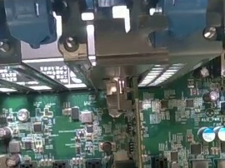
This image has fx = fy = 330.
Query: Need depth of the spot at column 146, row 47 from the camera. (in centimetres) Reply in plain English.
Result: The depth at the spot at column 146, row 47 is 9.9 cm.
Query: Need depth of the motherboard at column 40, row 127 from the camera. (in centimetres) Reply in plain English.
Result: The depth at the motherboard at column 40, row 127 is 20.6 cm.
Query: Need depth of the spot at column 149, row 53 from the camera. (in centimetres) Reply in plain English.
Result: The depth at the spot at column 149, row 53 is 10.0 cm.
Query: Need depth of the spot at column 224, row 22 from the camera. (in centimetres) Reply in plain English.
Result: The depth at the spot at column 224, row 22 is 10.2 cm.
